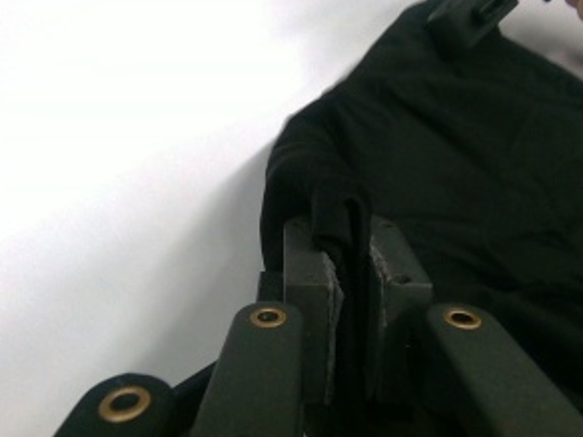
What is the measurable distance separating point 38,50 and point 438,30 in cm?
18.7

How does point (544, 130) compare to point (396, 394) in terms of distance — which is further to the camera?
point (544, 130)

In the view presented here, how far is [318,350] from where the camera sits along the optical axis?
0.267 ft

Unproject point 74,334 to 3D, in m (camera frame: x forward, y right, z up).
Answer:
(0.117, -0.059, -0.031)

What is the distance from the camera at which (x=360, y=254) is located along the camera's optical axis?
0.093m

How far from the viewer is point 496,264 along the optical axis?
0.168 meters

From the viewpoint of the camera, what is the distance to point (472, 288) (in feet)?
0.522

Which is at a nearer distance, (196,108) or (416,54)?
(196,108)

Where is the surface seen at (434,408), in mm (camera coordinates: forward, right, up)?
(67, 22, -30)

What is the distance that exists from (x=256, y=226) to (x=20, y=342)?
76 mm

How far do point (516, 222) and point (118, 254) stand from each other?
156 millimetres

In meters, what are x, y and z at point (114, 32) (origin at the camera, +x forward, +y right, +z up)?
(0.198, -0.081, 0.085)

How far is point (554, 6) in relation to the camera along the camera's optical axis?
11.66 inches

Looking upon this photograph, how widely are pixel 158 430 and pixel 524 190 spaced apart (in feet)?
0.612

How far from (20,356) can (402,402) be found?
0.315 feet

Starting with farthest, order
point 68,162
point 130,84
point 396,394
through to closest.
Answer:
1. point 130,84
2. point 68,162
3. point 396,394

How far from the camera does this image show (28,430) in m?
0.103

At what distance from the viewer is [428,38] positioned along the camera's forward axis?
0.739 feet

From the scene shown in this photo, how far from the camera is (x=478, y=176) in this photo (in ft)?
0.625

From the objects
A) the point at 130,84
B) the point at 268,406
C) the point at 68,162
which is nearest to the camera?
the point at 268,406

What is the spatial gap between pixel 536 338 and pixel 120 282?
0.135 metres

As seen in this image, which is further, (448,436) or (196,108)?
(196,108)

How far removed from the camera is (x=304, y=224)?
0.110 meters
